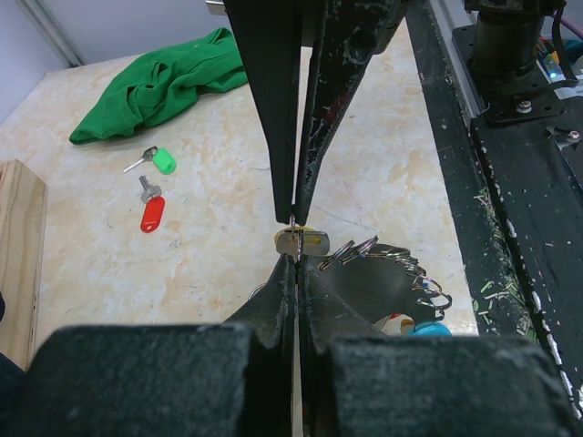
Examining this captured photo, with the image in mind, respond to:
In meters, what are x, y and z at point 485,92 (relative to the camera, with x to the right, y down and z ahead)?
(0.202, -0.135, 0.376)

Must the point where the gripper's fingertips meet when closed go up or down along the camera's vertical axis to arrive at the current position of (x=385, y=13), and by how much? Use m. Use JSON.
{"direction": "up", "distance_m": 0.071}

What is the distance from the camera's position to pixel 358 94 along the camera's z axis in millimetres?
447

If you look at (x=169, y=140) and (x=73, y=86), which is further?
(x=73, y=86)

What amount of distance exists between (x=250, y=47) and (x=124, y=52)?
2.656 ft

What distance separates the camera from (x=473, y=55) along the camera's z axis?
1.325 feet

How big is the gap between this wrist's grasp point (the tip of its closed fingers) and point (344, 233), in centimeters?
18.1

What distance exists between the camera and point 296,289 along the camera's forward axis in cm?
10.7

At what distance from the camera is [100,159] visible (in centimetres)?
48.7

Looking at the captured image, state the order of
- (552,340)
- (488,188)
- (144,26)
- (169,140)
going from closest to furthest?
(552,340) → (488,188) → (169,140) → (144,26)

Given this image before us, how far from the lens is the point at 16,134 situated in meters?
0.590

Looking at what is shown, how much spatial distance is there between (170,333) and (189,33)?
803 millimetres

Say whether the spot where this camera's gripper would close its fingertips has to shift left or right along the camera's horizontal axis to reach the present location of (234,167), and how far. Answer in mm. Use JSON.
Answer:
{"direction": "left", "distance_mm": 72}

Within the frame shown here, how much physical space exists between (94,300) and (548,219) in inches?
16.16

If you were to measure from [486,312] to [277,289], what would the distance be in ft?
0.754

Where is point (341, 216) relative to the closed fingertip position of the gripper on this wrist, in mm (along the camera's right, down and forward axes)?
(42, -22, 188)

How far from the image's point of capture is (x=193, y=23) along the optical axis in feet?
2.270

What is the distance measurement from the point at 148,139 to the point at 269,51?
1.441 ft

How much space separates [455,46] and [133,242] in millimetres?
459

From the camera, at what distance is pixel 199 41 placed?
0.585m

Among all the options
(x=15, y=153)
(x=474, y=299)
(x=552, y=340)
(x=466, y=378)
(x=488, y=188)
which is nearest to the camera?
(x=466, y=378)

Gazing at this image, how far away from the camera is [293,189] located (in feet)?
0.460

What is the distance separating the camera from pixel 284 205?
142 mm

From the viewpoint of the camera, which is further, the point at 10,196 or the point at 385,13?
the point at 10,196

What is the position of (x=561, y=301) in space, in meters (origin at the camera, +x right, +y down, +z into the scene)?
(0.186, 0.058, 0.247)

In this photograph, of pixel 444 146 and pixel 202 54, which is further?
pixel 202 54

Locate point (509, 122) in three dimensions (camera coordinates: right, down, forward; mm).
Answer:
(212, -96, 351)
